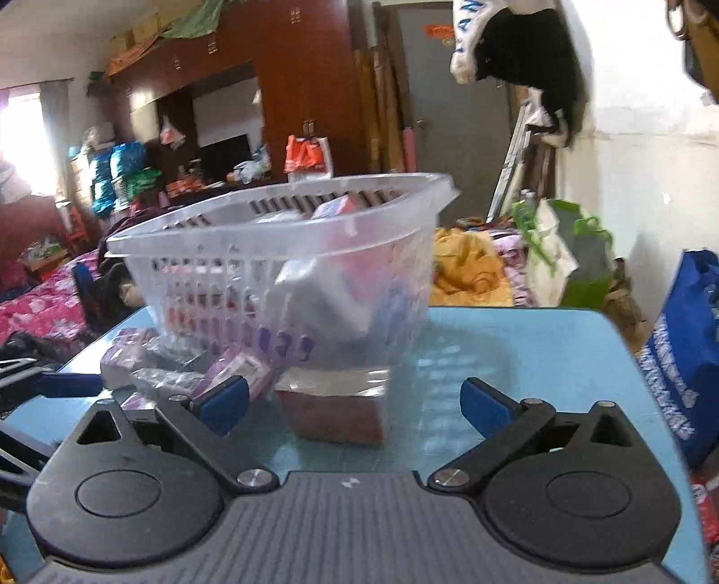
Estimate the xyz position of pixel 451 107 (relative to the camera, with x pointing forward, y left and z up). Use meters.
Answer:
(2.140, -0.715, 1.437)

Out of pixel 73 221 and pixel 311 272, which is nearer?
pixel 311 272

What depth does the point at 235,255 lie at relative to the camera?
0.168 metres

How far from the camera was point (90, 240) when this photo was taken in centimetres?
257.0

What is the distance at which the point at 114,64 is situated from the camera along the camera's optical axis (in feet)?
7.069

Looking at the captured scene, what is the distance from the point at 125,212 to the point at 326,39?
7.309 feet

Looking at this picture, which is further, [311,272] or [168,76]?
[168,76]

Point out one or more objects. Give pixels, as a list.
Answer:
- reddish-brown packet (335, 411)

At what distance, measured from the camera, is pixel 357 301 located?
0.559 feet

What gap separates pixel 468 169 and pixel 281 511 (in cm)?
263.8

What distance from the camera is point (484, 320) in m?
0.282

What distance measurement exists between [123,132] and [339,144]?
2.414m

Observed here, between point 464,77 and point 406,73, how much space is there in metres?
1.528

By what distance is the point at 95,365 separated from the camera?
0.955 ft

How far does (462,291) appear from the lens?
3.055 feet

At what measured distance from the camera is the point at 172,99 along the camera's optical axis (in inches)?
96.94

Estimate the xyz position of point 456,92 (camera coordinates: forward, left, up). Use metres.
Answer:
(2.072, -0.749, 1.545)

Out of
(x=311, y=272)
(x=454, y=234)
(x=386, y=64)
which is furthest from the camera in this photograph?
(x=386, y=64)
